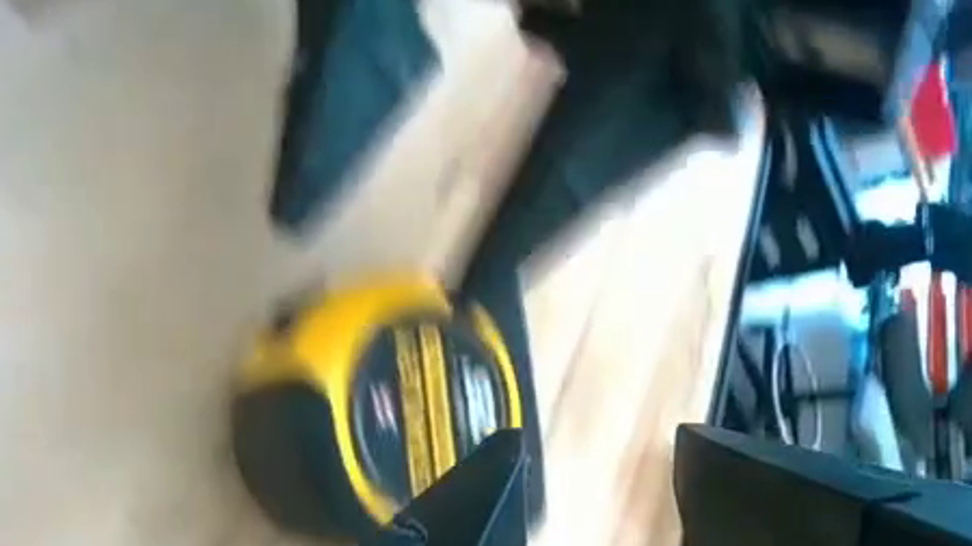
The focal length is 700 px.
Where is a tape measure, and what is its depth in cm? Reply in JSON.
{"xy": [374, 396], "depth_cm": 18.2}
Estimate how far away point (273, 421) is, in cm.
18.4
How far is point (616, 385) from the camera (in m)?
0.38
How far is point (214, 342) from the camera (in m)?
0.20
